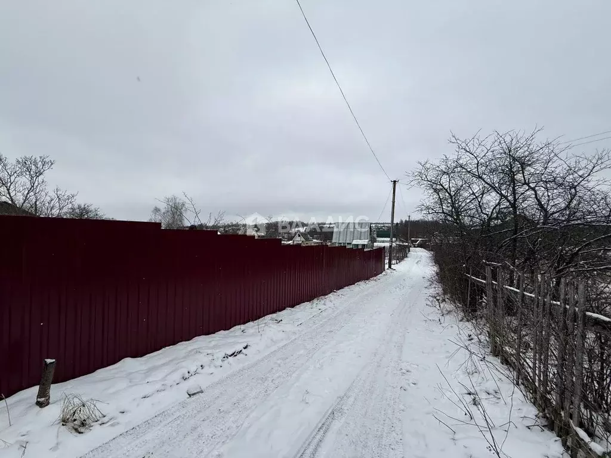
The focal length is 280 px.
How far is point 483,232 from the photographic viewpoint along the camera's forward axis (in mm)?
7266

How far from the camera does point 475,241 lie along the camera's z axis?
280 inches

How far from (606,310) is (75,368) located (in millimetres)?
5395

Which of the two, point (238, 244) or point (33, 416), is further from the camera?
point (238, 244)

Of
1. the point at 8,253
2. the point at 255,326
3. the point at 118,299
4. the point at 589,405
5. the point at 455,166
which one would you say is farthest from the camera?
the point at 455,166

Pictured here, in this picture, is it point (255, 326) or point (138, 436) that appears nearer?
point (138, 436)

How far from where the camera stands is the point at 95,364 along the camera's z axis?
3.48 m

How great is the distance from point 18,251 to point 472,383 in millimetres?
5366

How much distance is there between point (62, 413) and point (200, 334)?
2433 mm

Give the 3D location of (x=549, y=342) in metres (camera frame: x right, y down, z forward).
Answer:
(2.30, 1.07, 2.68)

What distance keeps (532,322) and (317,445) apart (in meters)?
2.64

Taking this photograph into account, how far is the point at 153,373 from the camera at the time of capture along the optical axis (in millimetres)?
3523

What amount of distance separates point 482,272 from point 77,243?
7153mm

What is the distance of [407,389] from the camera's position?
353cm

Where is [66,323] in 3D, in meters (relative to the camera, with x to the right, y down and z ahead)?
(-2.70, 1.07, 3.21)

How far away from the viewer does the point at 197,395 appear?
324 centimetres

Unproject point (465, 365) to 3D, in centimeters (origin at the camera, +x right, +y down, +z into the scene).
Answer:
(234, 201, 416)

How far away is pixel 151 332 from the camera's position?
4125 mm

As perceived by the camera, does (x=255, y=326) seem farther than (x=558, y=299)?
Yes

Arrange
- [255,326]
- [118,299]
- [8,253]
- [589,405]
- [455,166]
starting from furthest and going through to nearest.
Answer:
1. [455,166]
2. [255,326]
3. [118,299]
4. [8,253]
5. [589,405]

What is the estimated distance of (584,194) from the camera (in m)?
5.11

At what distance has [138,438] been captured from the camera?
8.19ft

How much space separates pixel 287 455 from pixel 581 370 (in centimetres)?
244
